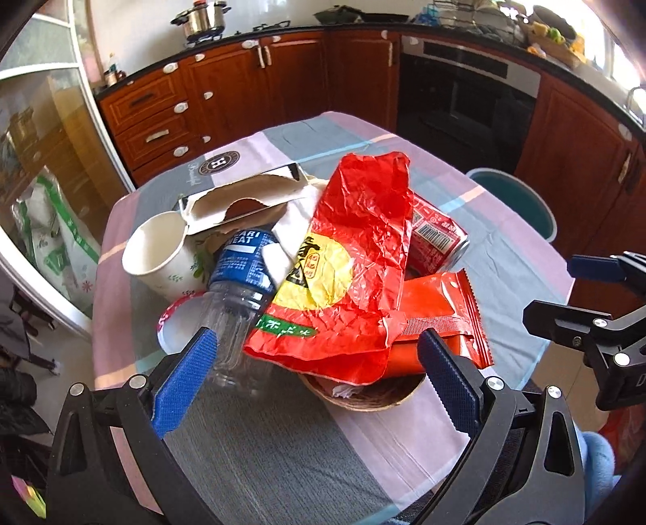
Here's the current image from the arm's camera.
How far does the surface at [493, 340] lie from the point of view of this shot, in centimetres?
17.6

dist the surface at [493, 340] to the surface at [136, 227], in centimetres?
49.3

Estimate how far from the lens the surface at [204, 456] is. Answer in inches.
5.4

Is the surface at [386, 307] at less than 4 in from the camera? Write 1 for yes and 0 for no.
0

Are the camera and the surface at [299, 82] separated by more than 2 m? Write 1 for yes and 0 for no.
0

